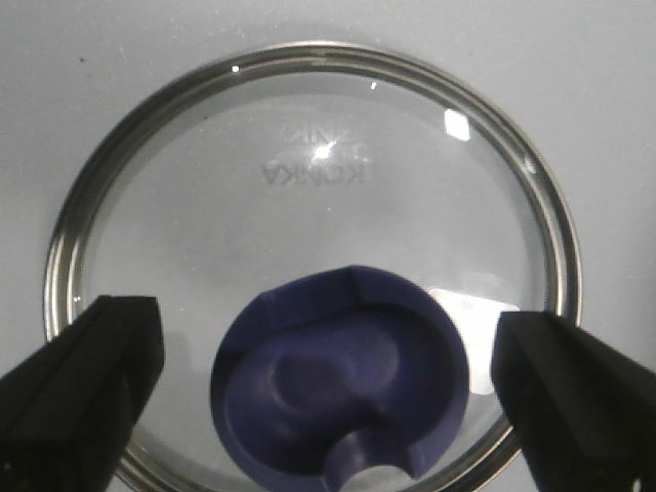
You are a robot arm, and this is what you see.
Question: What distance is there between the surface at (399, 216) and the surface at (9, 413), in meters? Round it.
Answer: 0.13m or so.

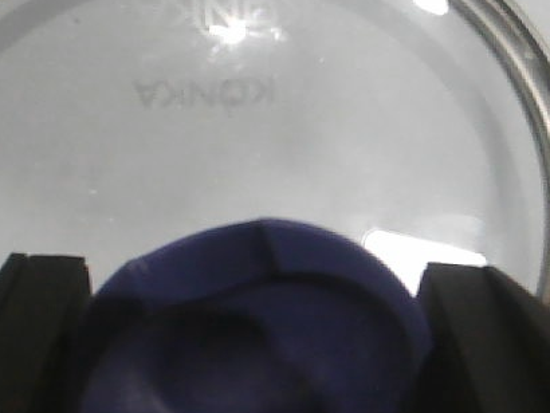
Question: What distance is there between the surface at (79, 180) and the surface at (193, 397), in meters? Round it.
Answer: 0.07m or so.

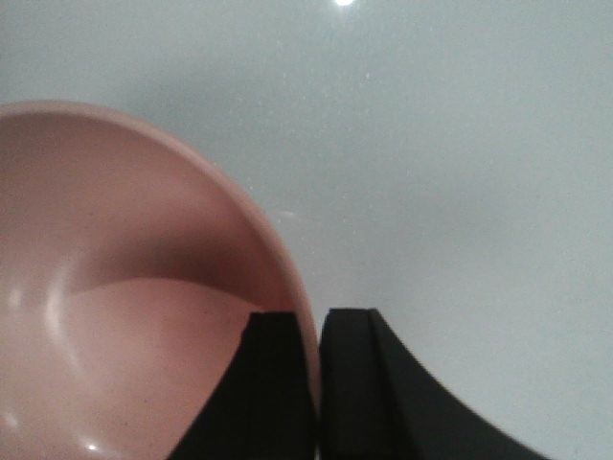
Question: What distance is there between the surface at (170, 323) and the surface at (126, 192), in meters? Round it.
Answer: 0.05m or so.

